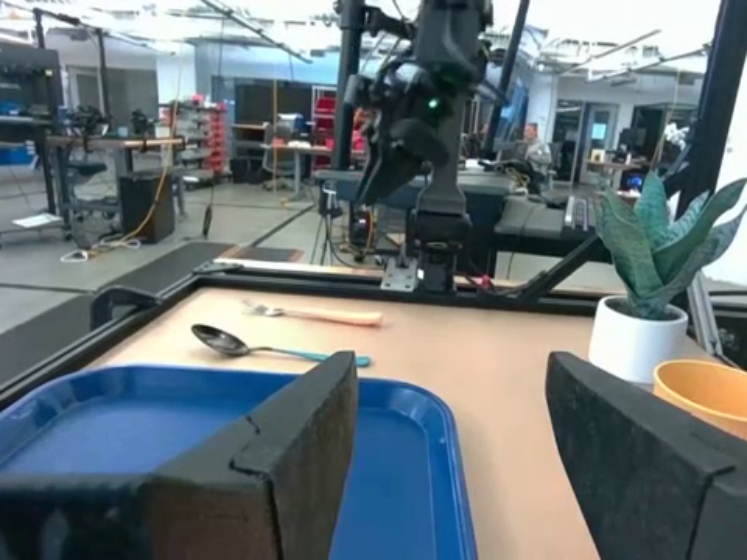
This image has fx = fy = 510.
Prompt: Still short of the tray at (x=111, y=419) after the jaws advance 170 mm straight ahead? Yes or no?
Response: yes

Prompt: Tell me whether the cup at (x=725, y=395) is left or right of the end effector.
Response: Should be right.

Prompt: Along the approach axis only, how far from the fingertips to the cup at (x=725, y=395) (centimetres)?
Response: I'd say 24.2 cm.

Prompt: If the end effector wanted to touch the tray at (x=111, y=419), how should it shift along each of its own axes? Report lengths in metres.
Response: Shift 0.276 m left, 0.210 m down and 0.281 m forward.

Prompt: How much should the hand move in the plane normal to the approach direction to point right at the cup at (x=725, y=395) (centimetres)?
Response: In the gripper frame, pointing the fingers straight at the cup at (x=725, y=395) calls for a shift of 23.8 cm right and 16.0 cm down.

